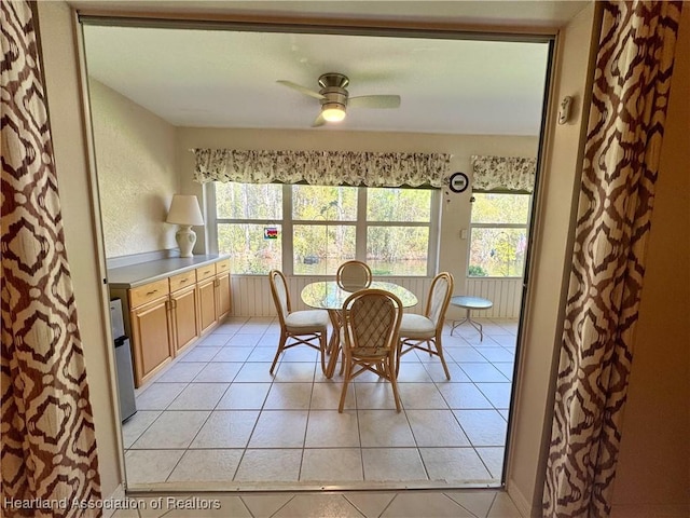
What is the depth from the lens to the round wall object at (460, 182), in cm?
369.9
